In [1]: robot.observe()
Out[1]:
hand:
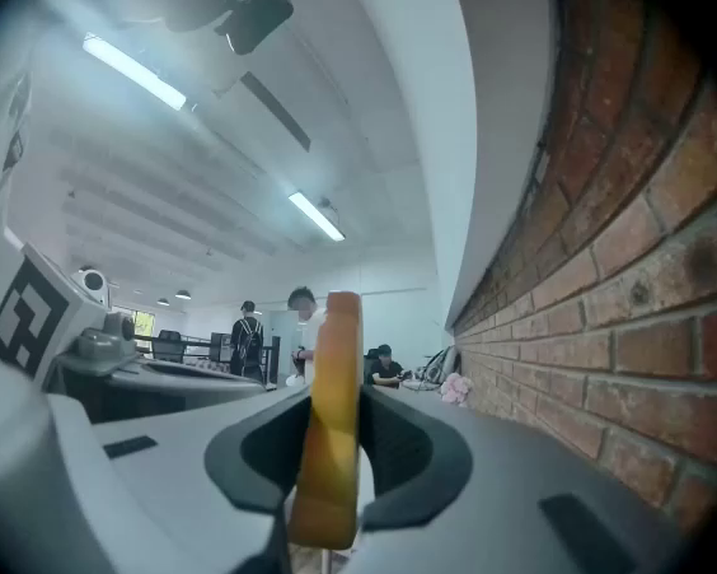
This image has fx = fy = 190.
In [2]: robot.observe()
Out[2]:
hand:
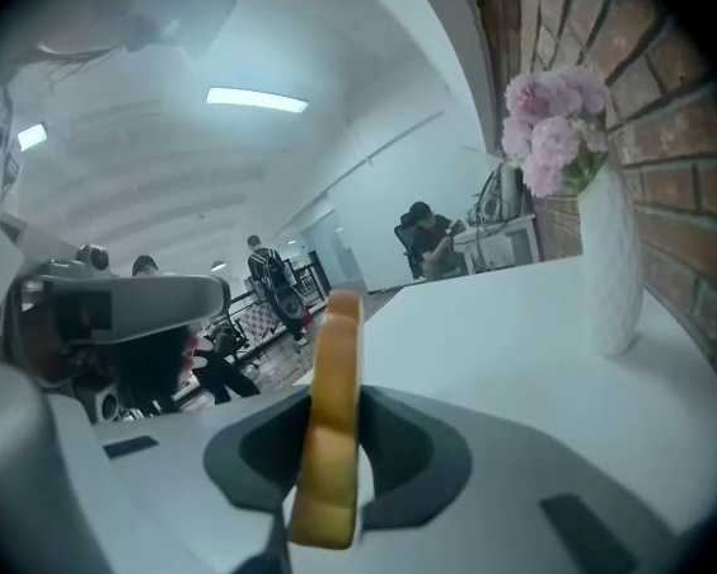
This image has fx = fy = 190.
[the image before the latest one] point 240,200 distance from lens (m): 2.60
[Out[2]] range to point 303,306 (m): 2.64
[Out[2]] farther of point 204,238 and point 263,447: point 204,238
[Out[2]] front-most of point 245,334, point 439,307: point 439,307
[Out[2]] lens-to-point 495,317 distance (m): 0.31
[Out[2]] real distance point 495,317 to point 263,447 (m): 0.38
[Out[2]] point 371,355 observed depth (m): 0.36
